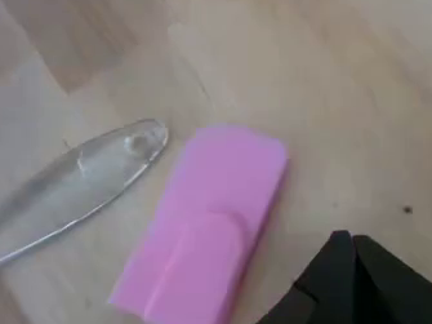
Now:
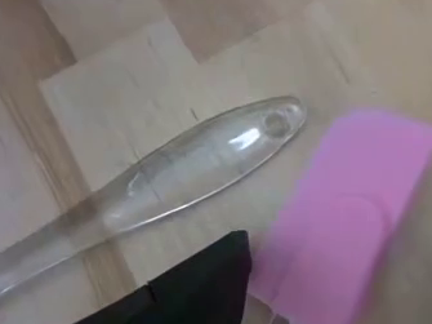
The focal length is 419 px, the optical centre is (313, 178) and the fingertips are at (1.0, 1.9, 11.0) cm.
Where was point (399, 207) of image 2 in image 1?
[258, 216]
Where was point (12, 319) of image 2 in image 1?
out of view
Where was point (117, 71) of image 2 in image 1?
out of view
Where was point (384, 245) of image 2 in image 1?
[247, 255]
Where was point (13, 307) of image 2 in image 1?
out of view
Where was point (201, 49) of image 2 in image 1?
[69, 81]
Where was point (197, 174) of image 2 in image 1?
[70, 200]
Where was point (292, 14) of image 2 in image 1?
[151, 38]
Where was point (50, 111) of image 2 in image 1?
out of view
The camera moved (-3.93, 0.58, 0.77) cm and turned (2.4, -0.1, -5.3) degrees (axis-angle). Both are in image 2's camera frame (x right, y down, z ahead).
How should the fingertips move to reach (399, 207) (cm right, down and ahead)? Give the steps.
Same point in image 1: (258, 216)
Lens distortion: small
Corrected for the turn = (258, 216) rotated by (-2.4, 0.1, 5.3) degrees = (254, 228)
Shift in x = 254 - 399 = -145 px
Pixels from centre = 254 - 313 = -59 px
Depth = (focal length * move right - pixels from centre * move ahead) / shift = (419 * (-3.93) - (-59) * 0.77) / (-145) = (-1646.67 - (-45.43)) / (-145) = -1601.24 / (-145) = 11.0 cm
Right of the camera = (x - centre x) * depth / focal length = (399 - 313) * 11.0 / 419 = 2.3 cm
Down from the camera = (y - centre y) * depth / focal length = (207 - 178) * 11.0 / 419 = 0.8 cm
From the fingertips = (right, down, depth) - fingertips = (2.3, 0.8, 11.0) - (1.0, 1.9, 11.0) = (1.3, -1.1, 0.0) cm
Between the fingers? maybe
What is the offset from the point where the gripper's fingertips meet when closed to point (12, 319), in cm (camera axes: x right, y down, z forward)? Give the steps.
Same point in image 1: out of view, so can't triangulate
Estimated depth: about 10.3 cm
Right of the camera = (x - centre x) * depth / focal length = (12 - 313) * 10.3 / 419 = -7.4 cm
Down from the camera = (y - centre y) * depth / focal length = (319 - 178) * 10.3 / 419 = 3.5 cm
From the fingertips = (right, down, depth) - fingertips = (-7.4, 3.5, 10.3) - (1.0, 1.9, 11.0) = (-8.4, 1.6, -0.7) cm
Between the fingers? no
